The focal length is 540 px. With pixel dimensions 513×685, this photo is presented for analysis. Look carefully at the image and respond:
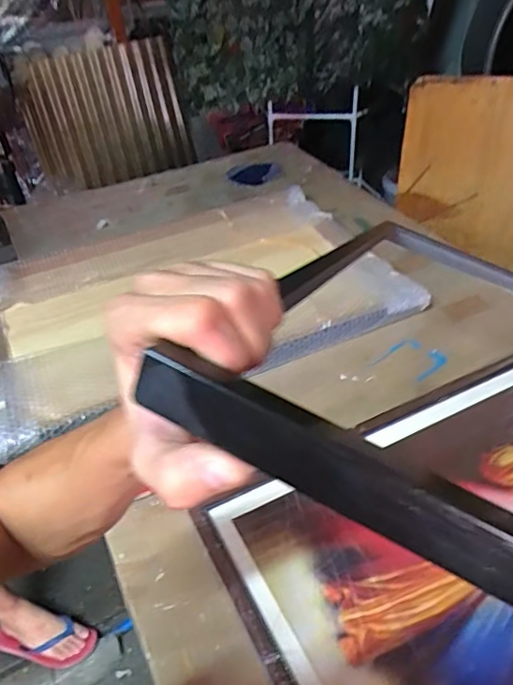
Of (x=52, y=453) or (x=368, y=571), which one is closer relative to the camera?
(x=52, y=453)

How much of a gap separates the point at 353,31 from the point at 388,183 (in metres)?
0.683

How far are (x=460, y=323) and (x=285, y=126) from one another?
1879 mm

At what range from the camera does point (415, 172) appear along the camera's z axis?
1.693 meters

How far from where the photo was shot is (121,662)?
52.38 inches

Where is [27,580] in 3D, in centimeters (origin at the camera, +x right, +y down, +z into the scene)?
(-64.8, 67.4, 147.8)

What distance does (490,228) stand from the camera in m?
1.624

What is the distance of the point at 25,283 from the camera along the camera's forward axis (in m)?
1.179

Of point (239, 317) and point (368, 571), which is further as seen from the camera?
point (368, 571)

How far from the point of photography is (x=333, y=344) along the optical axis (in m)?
0.994

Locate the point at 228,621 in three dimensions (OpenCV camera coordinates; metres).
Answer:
(-0.033, 0.335, 0.631)

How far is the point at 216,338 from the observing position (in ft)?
0.625

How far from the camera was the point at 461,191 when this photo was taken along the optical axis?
5.373 ft

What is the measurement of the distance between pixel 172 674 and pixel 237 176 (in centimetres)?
141.0

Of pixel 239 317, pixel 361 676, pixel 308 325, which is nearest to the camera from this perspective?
pixel 239 317

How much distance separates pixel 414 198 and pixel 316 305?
33.07 inches

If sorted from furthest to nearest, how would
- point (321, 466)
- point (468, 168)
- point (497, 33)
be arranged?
point (468, 168) > point (497, 33) > point (321, 466)

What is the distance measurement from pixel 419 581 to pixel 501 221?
124.7cm

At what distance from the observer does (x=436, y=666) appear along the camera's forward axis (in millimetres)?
579

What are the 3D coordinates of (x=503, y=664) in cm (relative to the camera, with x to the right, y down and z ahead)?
(26.7, 35.0, 57.8)

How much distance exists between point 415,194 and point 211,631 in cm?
147.3

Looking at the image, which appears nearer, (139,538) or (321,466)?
(321,466)

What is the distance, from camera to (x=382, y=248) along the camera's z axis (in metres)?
1.203
